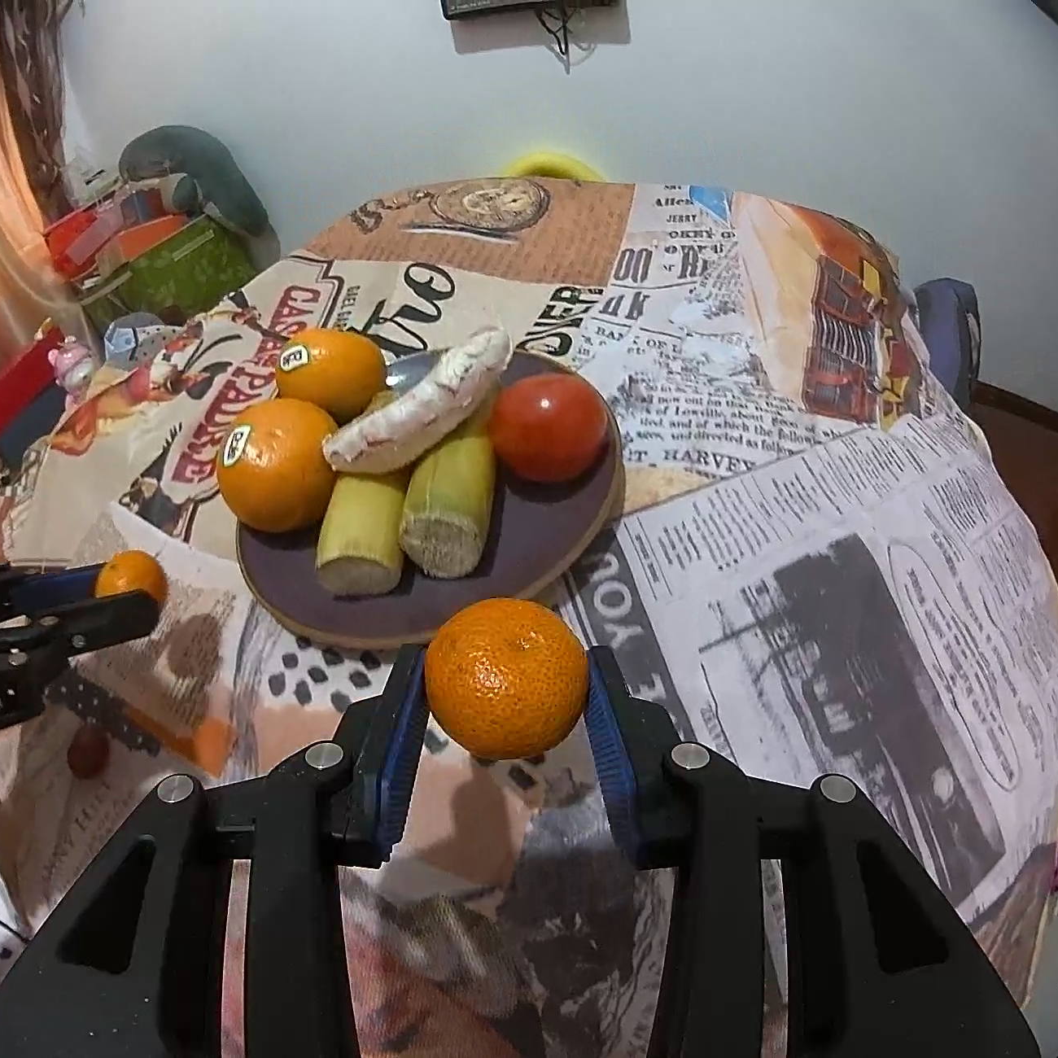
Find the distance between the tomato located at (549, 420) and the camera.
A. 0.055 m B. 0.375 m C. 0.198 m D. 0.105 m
C.
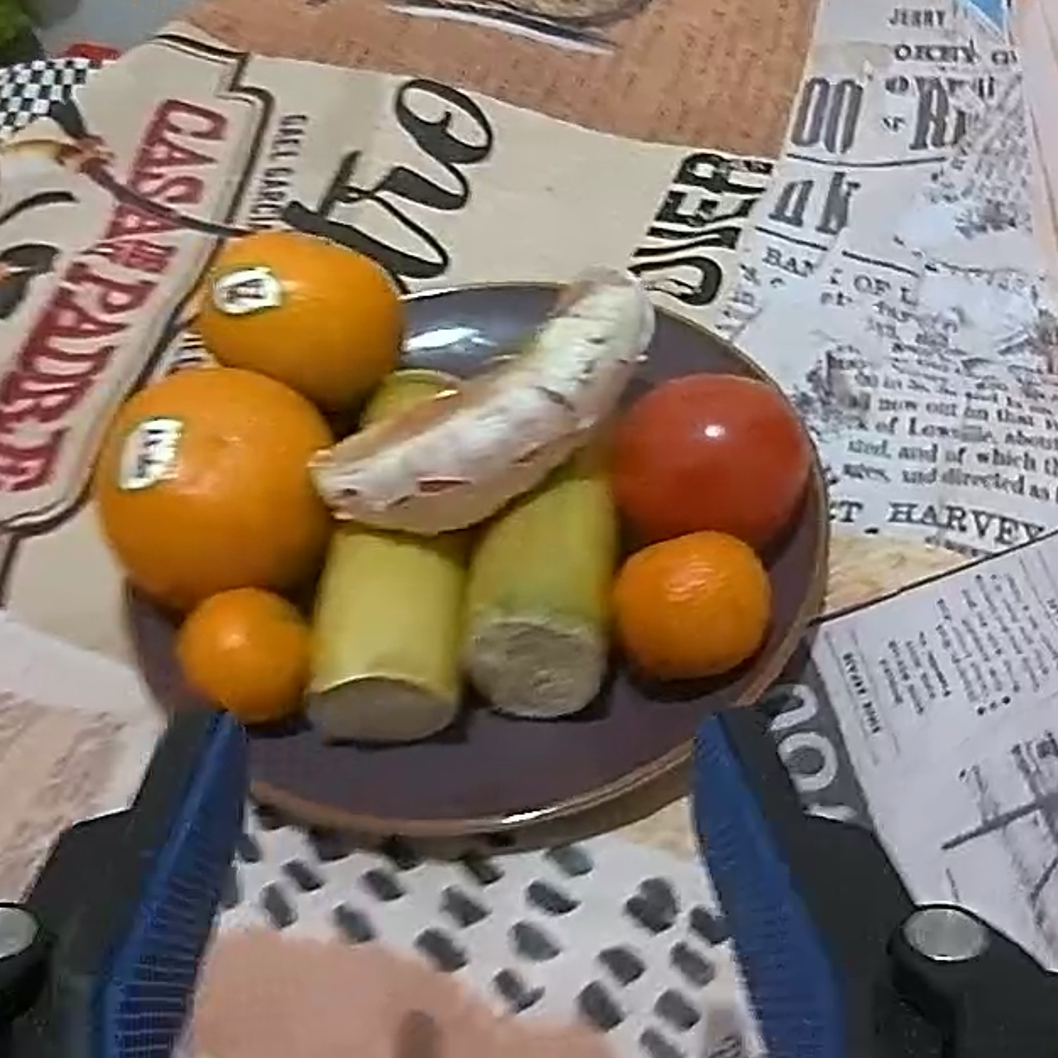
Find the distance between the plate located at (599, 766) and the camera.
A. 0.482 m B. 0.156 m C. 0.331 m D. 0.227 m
D.
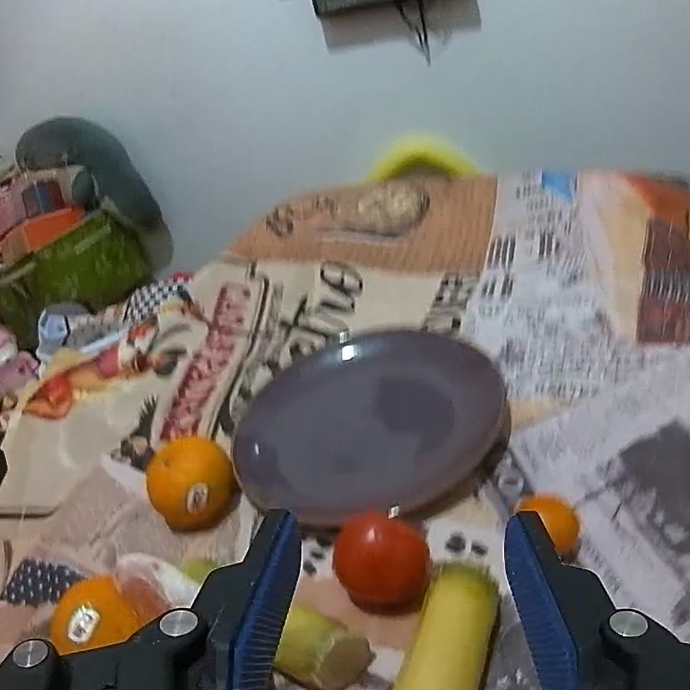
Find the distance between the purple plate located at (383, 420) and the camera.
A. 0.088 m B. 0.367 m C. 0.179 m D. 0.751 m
B.
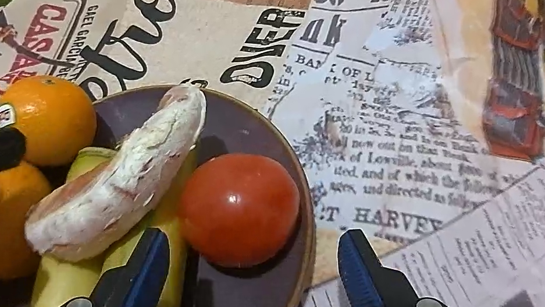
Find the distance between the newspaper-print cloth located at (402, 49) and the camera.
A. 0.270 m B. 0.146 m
A.
